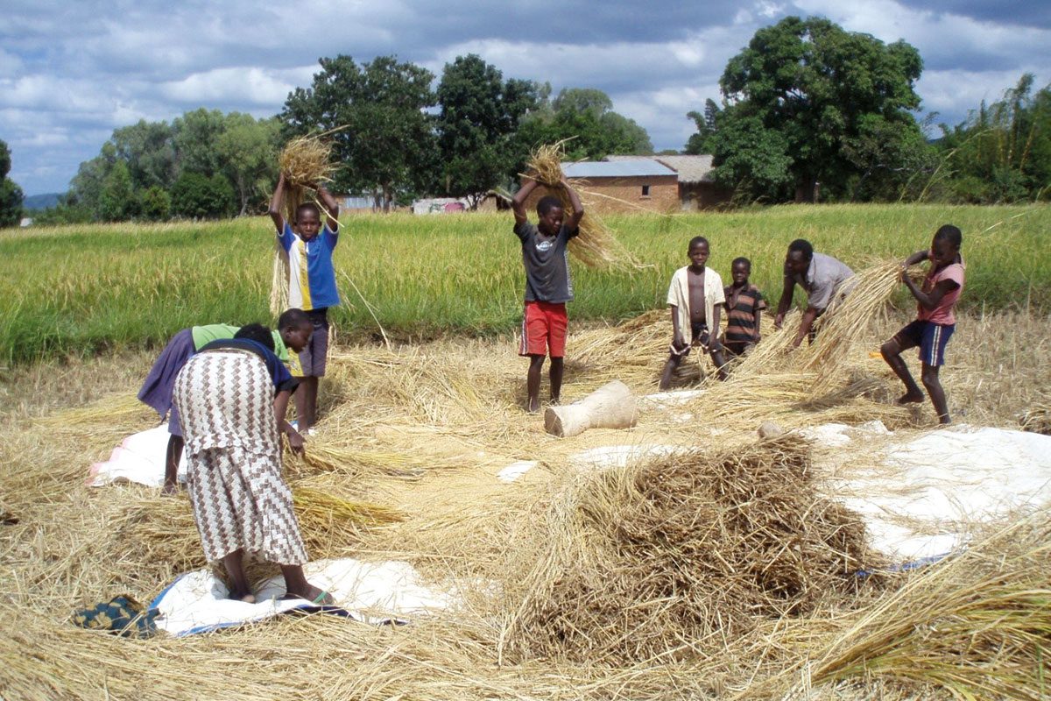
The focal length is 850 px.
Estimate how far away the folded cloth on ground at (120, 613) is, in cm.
328.1
